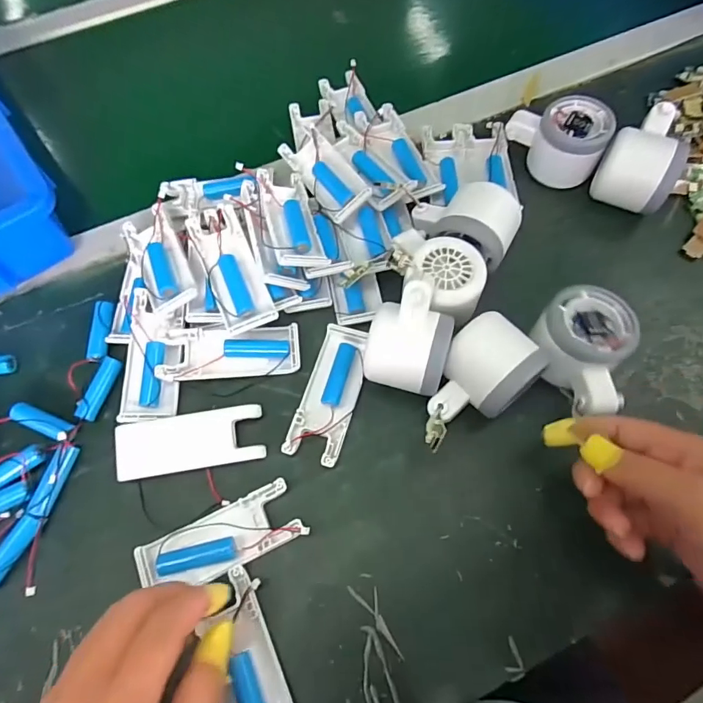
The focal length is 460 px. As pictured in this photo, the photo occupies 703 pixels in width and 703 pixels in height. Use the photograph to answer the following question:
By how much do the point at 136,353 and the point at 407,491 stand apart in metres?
0.227

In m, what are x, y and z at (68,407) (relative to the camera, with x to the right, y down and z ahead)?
(-0.220, 0.044, 0.358)

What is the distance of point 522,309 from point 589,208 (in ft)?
0.373

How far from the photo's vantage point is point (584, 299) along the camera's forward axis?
0.318 m

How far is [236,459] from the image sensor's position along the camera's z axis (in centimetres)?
32.9

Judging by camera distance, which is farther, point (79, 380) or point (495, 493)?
point (79, 380)

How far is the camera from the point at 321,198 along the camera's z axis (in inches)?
15.42

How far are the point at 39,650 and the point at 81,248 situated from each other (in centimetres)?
30.6

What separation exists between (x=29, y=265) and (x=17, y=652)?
28.1 cm

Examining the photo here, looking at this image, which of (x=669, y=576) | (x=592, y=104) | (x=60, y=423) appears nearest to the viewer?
(x=669, y=576)

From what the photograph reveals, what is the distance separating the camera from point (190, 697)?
22.9cm

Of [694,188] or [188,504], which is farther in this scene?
[694,188]

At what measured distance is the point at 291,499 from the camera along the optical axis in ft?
1.063

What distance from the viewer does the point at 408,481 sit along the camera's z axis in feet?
1.067

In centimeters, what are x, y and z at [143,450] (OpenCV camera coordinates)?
(-14.9, 7.1, 33.1)

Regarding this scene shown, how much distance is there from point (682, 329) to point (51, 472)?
1.584 ft

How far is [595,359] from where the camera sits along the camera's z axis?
30.0 centimetres

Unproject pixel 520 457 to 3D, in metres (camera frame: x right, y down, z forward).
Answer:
(0.120, 0.075, 0.326)

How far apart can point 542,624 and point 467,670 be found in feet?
0.179

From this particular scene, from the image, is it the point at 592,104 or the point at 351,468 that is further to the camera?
the point at 592,104

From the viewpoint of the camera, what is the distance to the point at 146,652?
0.220 meters

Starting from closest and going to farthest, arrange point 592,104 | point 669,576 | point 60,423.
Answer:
point 669,576, point 60,423, point 592,104

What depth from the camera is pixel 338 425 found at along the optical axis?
33.5 cm
